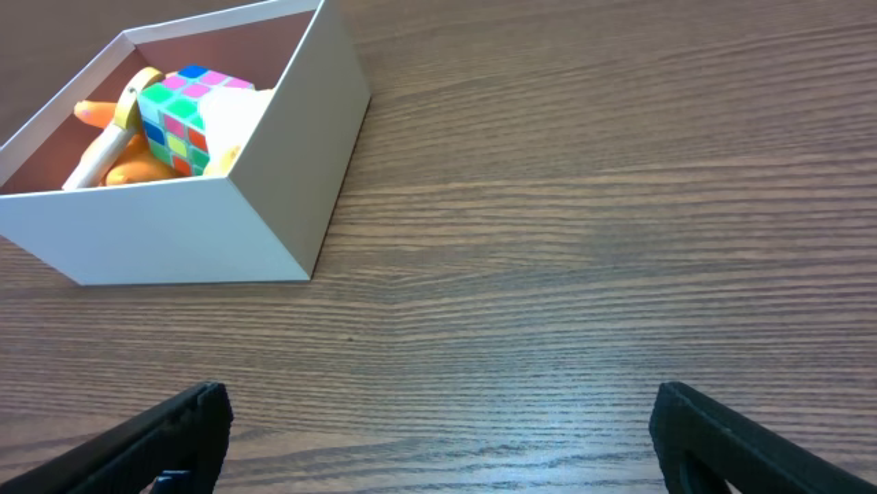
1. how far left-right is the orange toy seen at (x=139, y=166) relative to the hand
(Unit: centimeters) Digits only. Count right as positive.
-20.2
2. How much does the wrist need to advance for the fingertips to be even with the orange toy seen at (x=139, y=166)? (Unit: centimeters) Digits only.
22.1
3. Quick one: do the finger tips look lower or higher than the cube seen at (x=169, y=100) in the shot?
lower
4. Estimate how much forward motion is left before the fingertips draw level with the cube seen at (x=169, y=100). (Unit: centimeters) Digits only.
22.3
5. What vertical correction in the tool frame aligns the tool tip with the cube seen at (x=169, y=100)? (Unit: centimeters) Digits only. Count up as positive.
3.8
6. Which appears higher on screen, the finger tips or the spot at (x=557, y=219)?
the spot at (x=557, y=219)
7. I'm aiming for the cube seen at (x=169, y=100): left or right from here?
left
